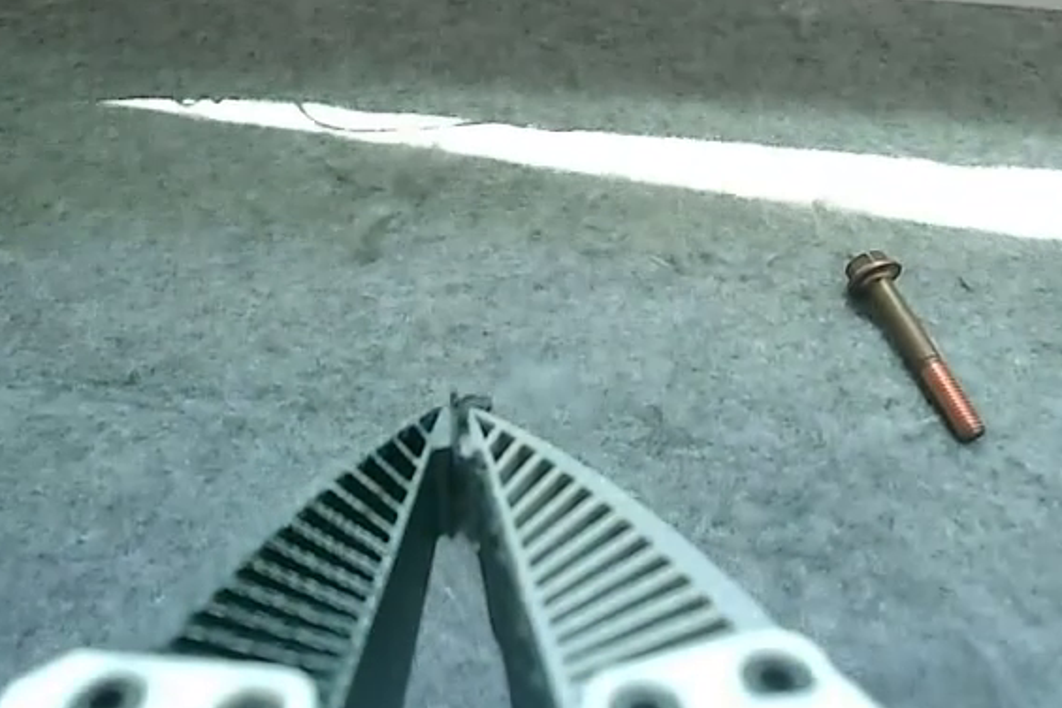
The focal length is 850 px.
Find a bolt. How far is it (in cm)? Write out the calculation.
Position in the image: (917, 345)
Edges: (857, 257), (984, 428)
Span in the image = √((984 − 857)² + (428 − 257)²) = 213 px
True span ≈ 7.2 cm
Depth = focal length × true span / span in the image = 850 × 7.2 / 213 = 28.7 cm
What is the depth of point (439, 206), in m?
0.344
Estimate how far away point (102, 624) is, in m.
0.233
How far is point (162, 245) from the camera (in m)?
0.324
